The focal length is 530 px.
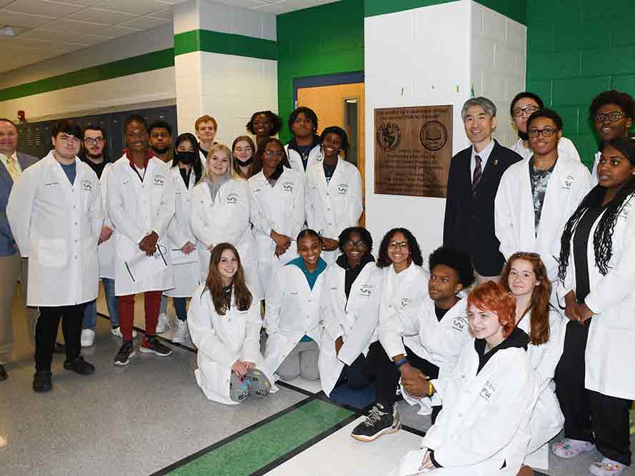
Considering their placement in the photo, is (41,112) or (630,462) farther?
(41,112)

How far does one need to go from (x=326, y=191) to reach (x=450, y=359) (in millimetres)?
1600

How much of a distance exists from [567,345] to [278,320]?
5.64 feet

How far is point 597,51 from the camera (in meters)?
3.87

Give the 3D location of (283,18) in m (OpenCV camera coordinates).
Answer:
(-0.36, -2.37, 5.68)

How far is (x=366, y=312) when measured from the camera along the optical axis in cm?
301

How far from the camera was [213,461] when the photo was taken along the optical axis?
2.43 metres

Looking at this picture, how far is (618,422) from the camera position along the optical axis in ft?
7.52

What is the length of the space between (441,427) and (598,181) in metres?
1.32

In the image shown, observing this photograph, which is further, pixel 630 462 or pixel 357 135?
pixel 357 135

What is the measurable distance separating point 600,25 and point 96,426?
13.8 ft

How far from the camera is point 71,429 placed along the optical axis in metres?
2.71

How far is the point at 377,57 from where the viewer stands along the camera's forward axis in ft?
12.6

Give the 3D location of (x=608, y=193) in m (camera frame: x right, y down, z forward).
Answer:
(1.26, -0.19, 2.31)

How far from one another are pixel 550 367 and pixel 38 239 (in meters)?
2.89

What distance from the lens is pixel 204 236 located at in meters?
3.76

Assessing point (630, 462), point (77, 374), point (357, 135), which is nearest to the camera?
point (630, 462)

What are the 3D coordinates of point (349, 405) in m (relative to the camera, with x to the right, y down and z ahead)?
(0.18, 0.94, 2.96)

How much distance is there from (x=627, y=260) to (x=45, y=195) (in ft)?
10.1

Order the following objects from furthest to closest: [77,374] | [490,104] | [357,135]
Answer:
[357,135]
[77,374]
[490,104]

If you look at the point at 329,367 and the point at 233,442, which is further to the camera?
the point at 329,367

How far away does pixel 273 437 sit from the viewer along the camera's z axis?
2.64 meters

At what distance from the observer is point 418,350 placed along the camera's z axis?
2808mm
